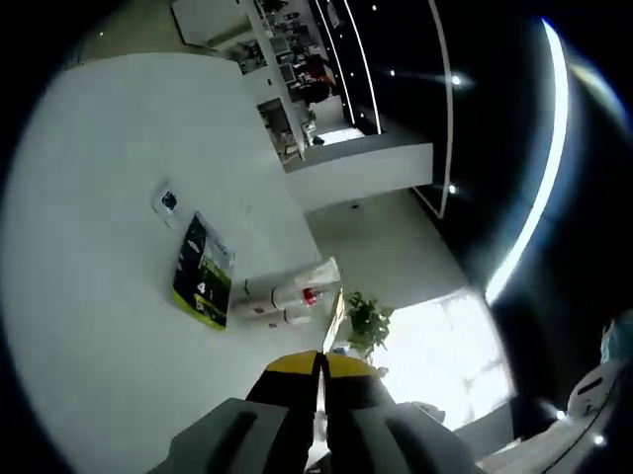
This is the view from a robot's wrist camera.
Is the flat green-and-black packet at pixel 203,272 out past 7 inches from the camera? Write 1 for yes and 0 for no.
1
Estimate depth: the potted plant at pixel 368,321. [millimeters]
1096 millimeters.
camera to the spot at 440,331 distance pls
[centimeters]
220.7 centimeters.
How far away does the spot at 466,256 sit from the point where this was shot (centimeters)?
264.7 centimeters.
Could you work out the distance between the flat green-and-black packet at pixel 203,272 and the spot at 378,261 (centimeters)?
283.3 centimeters.
